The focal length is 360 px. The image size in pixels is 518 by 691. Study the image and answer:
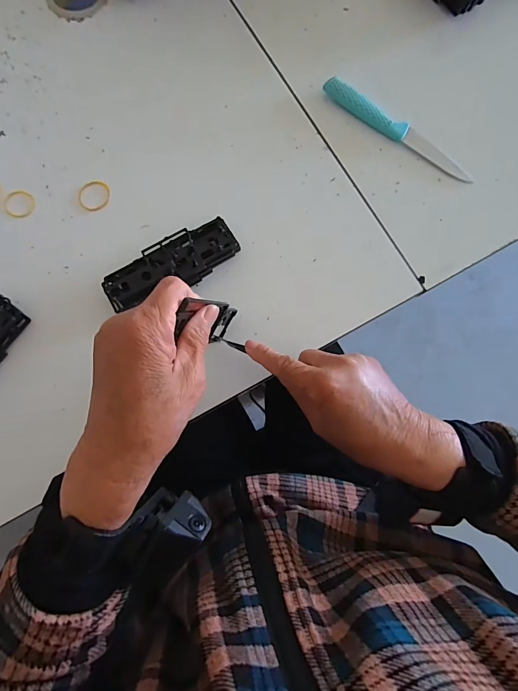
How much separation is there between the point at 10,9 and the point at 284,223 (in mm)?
414

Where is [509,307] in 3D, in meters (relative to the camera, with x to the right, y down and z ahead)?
(0.800, -0.125, 1.135)

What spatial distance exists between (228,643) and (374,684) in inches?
3.15

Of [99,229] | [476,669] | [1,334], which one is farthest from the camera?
[99,229]

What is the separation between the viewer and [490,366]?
3.665 feet

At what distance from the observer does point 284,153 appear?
1.218 ft

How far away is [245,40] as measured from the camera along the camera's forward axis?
0.393m

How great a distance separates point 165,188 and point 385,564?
0.384 meters

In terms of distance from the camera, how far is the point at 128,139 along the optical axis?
0.371 m

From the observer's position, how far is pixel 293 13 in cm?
40.1

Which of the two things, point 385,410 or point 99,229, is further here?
point 99,229

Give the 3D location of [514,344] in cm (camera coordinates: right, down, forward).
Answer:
(80.6, -0.8, 113.2)

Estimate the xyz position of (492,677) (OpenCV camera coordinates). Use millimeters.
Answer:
(122, 172, 198)

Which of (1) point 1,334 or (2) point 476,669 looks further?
(1) point 1,334

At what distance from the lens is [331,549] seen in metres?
0.330

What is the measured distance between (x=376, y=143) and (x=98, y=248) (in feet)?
1.019

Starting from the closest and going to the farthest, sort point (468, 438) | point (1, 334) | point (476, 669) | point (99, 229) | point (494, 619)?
point (476, 669), point (494, 619), point (468, 438), point (1, 334), point (99, 229)

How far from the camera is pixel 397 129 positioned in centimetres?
36.7

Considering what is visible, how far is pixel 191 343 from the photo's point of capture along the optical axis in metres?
0.236

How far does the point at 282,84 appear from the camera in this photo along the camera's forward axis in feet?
1.260

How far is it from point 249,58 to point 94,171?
215 mm

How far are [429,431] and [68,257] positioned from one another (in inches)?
14.06

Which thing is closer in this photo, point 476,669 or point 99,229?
point 476,669
